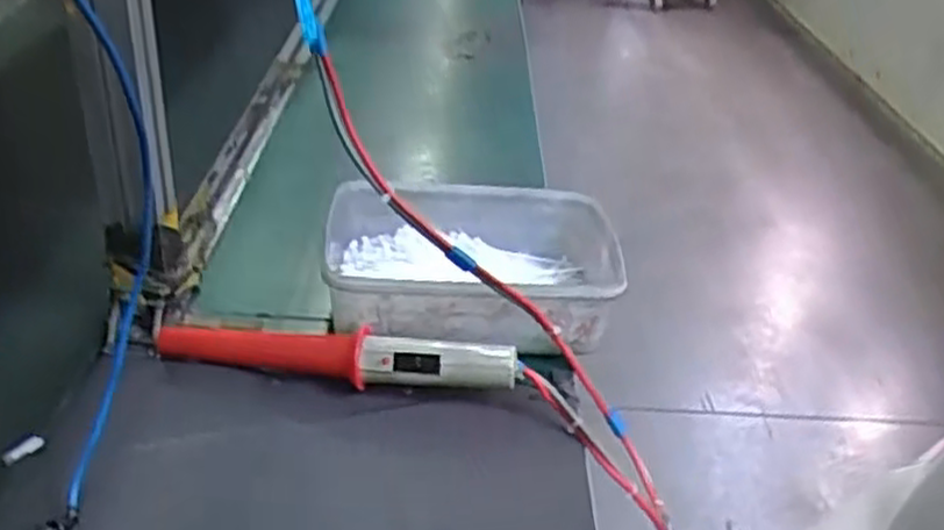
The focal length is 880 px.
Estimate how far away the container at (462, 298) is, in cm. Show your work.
Opposite edges: (323, 260), (627, 279)
True span: about 23.9 cm
Span in pixels = sqrt((627 - 323)^2 + (279 - 260)^2) = 305 px
Depth = focal length * true span / span in pixels = 880 * 23.9 / 305 = 69.0 cm
